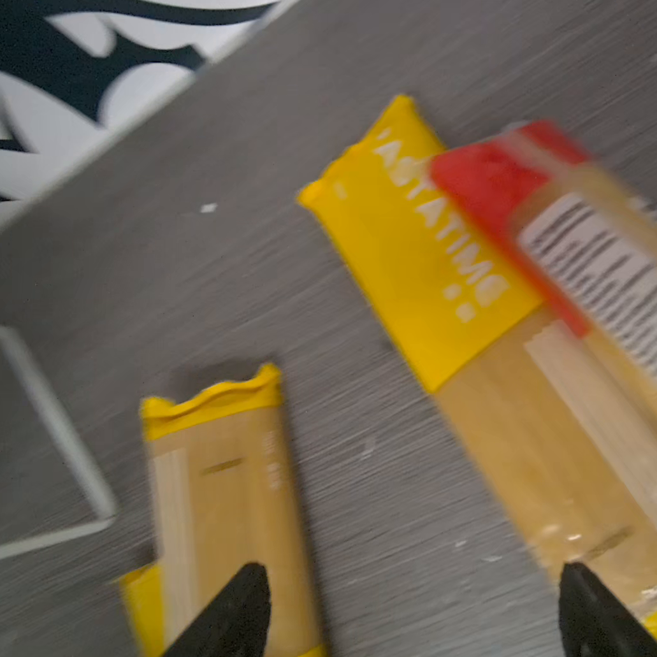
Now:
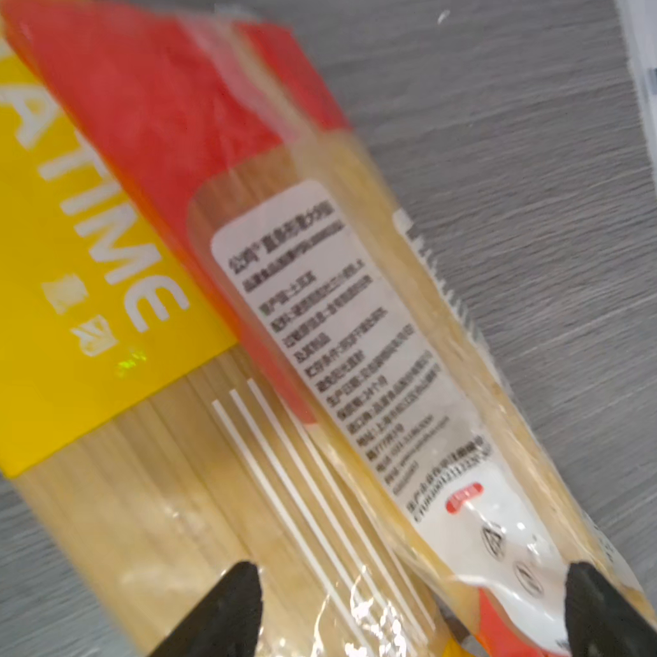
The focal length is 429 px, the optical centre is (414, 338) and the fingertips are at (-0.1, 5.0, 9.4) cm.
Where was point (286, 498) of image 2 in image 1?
[578, 402]
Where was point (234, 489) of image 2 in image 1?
[545, 395]
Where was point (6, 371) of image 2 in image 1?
[428, 336]
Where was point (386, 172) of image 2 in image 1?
[625, 178]
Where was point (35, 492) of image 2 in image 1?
[442, 402]
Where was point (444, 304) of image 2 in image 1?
out of view
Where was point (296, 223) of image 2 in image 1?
[563, 217]
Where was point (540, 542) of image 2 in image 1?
out of view
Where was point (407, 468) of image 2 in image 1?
out of view
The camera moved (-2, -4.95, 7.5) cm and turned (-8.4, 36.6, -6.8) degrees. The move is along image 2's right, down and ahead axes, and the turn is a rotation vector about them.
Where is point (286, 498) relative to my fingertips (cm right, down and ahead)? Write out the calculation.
Match in image 1: (578, 402)
Lens distortion: small
With the camera's turn undone = (578, 402) rotated by (8.4, -36.6, 6.8) degrees = (289, 338)
Shift in y = 338 - 498 = -160 px
Pixels from centre = 338 - 338 = 0 px
Depth = (focal length · move down - pixels from centre · move ahead) / shift = (429 · (-4.95) - 0 · 7.5) / (-160) = (-2123.55 - 0) / (-160) = -2123.55 / (-160) = 13.3 cm
Right of the camera ≈ -3.9 cm
Down from the camera ≈ 4.6 cm
Offset = (right, down, depth) - fingertips = (-3.9, 4.6, 13.3) - (-0.1, 5.0, 9.4) = (-3.8, -0.4, 3.9) cm
Would closing now pinch that exact spot? no
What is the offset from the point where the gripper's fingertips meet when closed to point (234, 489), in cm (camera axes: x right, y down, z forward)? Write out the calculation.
Match in image 1: (545, 395)
Lens distortion: small
With the camera's turn undone = (545, 395) rotated by (8.4, -36.6, 6.8) degrees = (257, 328)
Shift in y = 328 - 489 = -161 px
Pixels from centre = 328 - 338 = -10 px
Depth = (focal length · move down - pixels from centre · move ahead) / shift = (429 · (-4.95) - (-10) · 7.5) / (-161) = (-2123.55 - (-75)) / (-161) = -2048.55 / (-161) = 12.7 cm
Right of the camera ≈ -5.3 cm
Down from the camera ≈ 4.1 cm
Offset = (right, down, depth) - fingertips = (-5.3, 4.1, 12.7) - (-0.1, 5.0, 9.4) = (-5.2, -0.9, 3.3) cm
Would closing now pinch that exact spot? no
